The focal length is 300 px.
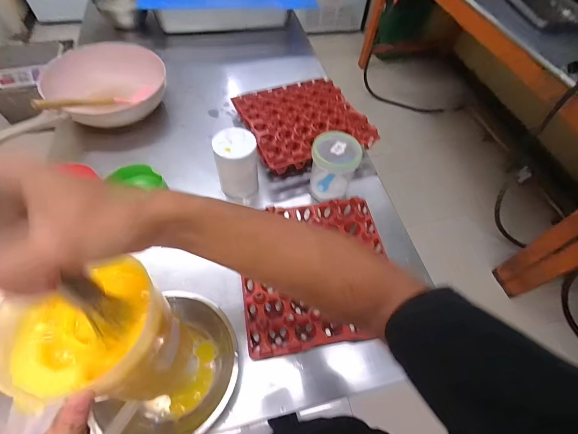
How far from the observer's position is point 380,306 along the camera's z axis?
253 millimetres

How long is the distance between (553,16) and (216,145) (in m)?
1.995

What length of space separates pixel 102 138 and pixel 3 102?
1.693 metres

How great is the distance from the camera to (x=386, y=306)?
0.252 m

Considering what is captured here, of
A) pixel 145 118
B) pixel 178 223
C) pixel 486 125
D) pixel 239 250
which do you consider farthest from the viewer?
pixel 486 125

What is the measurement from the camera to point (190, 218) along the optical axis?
0.680 ft

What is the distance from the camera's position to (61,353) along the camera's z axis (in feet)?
0.898

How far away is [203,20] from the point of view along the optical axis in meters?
1.118

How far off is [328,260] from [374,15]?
270.0cm

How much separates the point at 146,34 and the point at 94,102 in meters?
0.497

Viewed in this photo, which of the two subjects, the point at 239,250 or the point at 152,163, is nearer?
the point at 239,250

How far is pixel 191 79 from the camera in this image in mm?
930

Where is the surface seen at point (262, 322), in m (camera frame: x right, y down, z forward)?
(-0.045, 0.179, 0.516)

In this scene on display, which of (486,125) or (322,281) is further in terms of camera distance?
(486,125)

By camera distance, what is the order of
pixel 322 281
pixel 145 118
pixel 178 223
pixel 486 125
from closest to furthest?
pixel 178 223 < pixel 322 281 < pixel 145 118 < pixel 486 125

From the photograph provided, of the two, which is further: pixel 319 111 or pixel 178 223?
pixel 319 111

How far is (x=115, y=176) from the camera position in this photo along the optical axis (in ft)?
2.149

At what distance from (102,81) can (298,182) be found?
62.7 cm

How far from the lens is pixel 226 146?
2.039ft

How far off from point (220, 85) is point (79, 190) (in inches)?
34.26

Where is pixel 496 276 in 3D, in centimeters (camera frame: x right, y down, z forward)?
(117.9, 34.1, 173.0)

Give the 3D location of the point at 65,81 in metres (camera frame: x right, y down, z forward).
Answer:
(-0.584, -0.354, 0.793)

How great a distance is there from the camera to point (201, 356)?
0.518 metres
